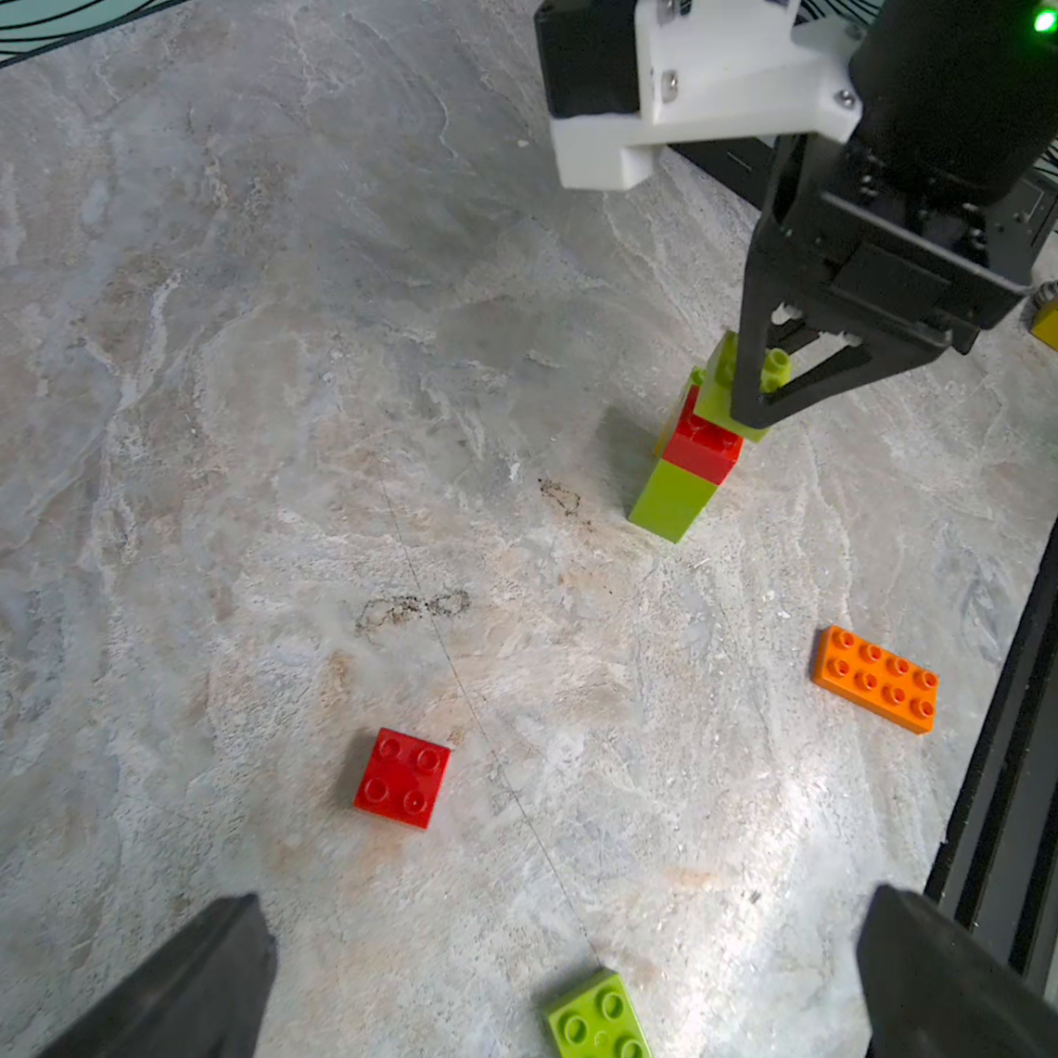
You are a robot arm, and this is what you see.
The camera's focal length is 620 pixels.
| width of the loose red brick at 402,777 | 32 millimetres. |
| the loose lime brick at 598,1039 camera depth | 243 millimetres. |
